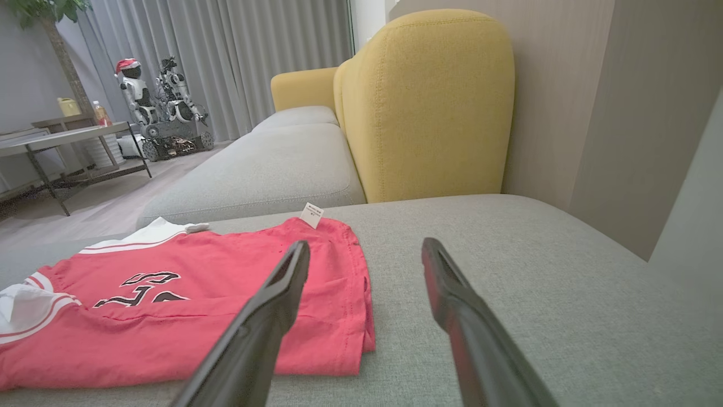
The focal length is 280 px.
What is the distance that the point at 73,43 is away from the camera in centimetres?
270.0

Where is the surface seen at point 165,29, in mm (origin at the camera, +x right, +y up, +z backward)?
(-2167, 2167, -2954)

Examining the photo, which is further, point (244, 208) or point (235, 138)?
point (235, 138)

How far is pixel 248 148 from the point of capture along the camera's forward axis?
3.376ft

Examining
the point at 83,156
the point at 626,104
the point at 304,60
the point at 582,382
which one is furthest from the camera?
the point at 304,60

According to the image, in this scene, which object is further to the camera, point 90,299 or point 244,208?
point 244,208

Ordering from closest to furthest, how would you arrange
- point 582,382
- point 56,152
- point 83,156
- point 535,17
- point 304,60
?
point 582,382 → point 535,17 → point 56,152 → point 83,156 → point 304,60

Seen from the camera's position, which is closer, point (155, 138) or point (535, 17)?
point (535, 17)

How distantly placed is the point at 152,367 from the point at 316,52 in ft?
12.239

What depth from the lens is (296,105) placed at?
8.827ft

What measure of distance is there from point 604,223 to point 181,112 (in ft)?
11.797

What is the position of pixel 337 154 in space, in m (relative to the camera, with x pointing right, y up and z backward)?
(-0.081, 0.235, -0.912)

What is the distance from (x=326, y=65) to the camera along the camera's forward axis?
10.836ft

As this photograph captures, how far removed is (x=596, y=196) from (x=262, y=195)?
67.1 centimetres

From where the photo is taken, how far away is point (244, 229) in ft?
1.379

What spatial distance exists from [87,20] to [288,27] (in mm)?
2169

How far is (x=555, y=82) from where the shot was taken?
47.4 cm

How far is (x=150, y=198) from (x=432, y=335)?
7.052 ft

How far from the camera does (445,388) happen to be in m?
0.189

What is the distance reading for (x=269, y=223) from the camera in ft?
1.437

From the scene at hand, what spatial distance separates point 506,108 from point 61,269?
2.513ft

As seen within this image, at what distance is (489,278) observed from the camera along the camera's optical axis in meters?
0.279

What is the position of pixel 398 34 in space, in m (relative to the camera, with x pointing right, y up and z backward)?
(0.066, 0.348, -0.499)
